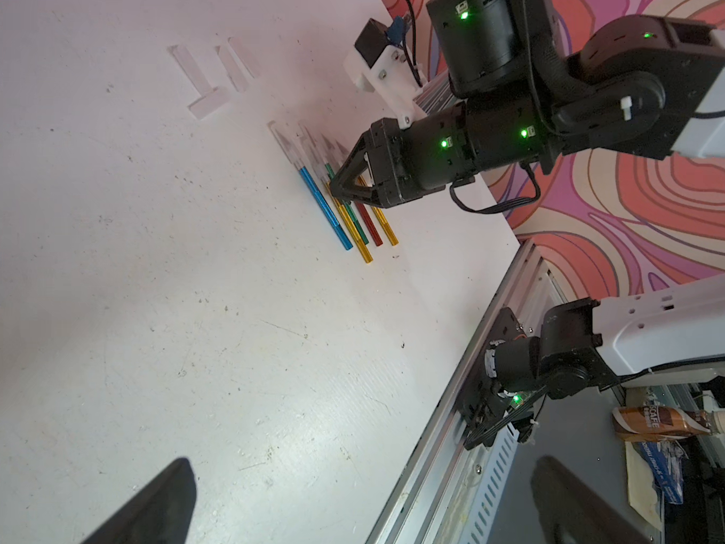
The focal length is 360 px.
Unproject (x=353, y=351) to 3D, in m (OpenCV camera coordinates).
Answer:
(-0.009, 0.074, 0.353)

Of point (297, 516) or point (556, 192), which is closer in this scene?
point (297, 516)

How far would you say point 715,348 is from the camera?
0.308 metres

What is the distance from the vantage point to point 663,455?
71.1 centimetres

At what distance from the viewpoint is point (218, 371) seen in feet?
0.884

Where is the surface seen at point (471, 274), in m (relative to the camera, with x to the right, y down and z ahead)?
(0.162, 0.003, 0.527)

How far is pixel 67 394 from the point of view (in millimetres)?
212

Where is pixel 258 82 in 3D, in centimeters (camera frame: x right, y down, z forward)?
(-10.9, -18.6, 37.8)

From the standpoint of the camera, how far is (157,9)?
328mm

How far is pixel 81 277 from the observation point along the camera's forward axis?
234mm

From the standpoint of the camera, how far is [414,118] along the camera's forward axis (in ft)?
1.073

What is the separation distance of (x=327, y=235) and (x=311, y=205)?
0.110 ft

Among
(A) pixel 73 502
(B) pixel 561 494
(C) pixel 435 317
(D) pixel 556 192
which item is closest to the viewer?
(B) pixel 561 494

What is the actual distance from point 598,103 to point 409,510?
0.347m

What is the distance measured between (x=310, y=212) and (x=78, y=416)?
23.9 cm

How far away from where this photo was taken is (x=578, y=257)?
0.663m

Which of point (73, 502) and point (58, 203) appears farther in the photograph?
point (58, 203)

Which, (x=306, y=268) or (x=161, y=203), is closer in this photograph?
(x=161, y=203)

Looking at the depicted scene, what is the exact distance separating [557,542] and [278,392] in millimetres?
242

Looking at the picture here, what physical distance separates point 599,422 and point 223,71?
30.22 inches

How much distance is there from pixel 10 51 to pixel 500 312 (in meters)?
0.572

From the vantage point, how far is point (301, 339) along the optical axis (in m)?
0.321

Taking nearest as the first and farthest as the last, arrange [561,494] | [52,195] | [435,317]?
1. [561,494]
2. [52,195]
3. [435,317]
